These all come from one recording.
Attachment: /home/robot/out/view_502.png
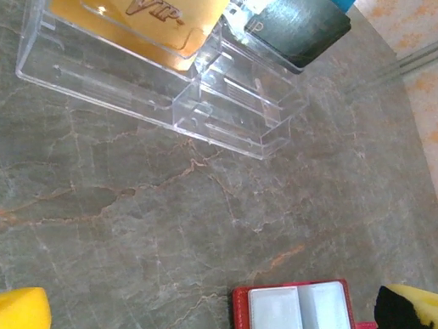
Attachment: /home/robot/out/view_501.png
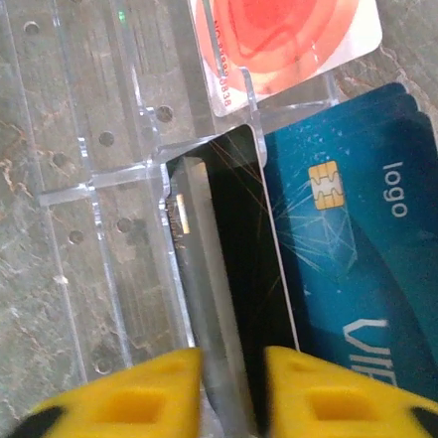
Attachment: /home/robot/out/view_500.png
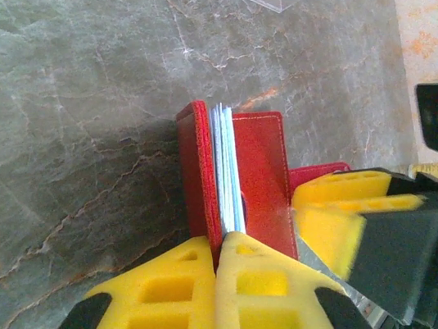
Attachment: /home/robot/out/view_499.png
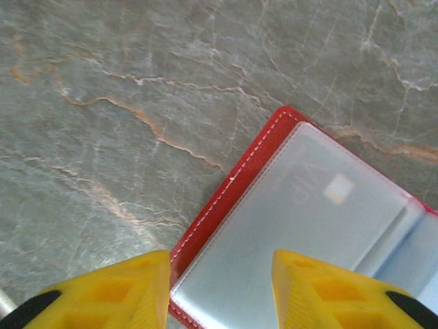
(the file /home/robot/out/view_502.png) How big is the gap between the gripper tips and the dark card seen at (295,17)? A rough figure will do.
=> 21 cm.
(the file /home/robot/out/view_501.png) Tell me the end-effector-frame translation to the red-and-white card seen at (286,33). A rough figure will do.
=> 1 cm to the right, 7 cm up and 4 cm forward.
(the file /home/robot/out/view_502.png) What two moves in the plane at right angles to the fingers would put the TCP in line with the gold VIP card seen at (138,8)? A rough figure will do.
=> 4 cm to the left and 8 cm up.
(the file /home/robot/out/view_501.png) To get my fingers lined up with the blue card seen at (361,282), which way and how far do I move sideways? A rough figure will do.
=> 3 cm to the right.
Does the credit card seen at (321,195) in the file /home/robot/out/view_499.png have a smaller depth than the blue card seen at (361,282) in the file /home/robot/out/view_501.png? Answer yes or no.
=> No.
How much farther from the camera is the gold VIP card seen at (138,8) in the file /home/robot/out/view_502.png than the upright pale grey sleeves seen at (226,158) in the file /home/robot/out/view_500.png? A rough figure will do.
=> 8 cm.
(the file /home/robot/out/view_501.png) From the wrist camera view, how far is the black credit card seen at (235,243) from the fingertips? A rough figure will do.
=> 3 cm.
